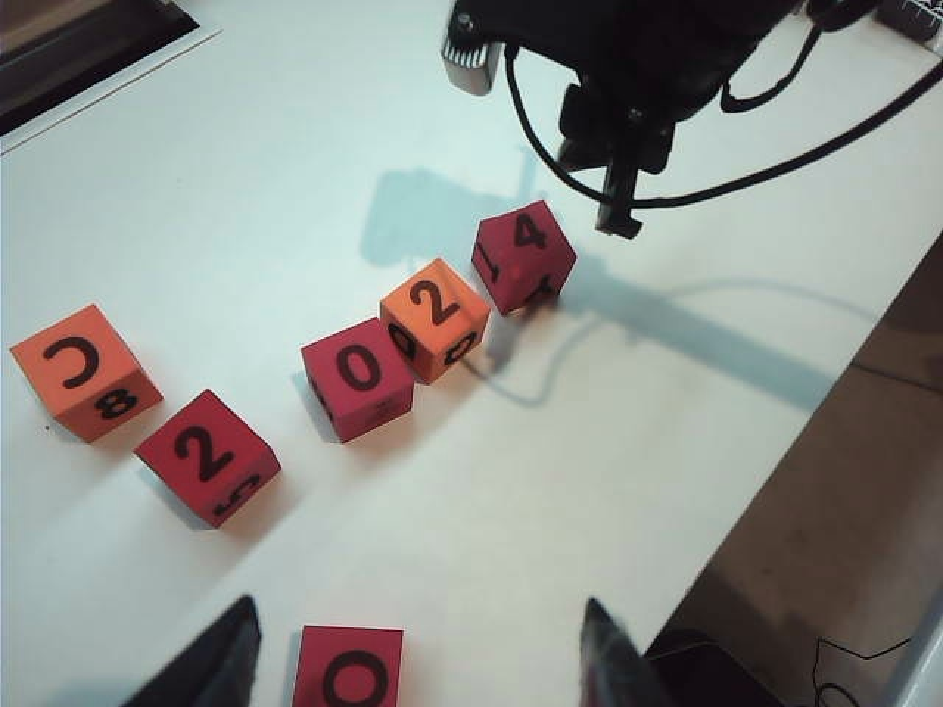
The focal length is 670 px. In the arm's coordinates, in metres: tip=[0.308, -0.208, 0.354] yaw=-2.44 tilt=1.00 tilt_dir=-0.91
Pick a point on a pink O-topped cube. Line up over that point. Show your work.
Pink O-topped cube: pixel (351, 670)
Going straight down, the gripper lands at: (425, 689)
Gap right in the image ≈ -0.037 m
Gap up in the image ≈ 0.007 m
Image right, in the arm's axes = (cos(yaw), sin(yaw)) = (cos(-2.44), sin(-2.44)) = (-0.764, -0.645)
Image up, in the arm's axes = (-sin(yaw), cos(yaw)) = (0.645, -0.764)
Move = gap right × image right + gap up × image up = -0.037 × (-0.764, -0.645) + 0.007 × (0.645, -0.764) = (0.033, 0.019) m
Target = tip + move = (0.308, -0.208) + (0.033, 0.019) = (0.341, -0.189) m
Length of the move = √(0.033² + 0.019²) = 0.038 m
Lined up to begin with (within 0.02 m)? 0.038 ≥ 0.02, so no
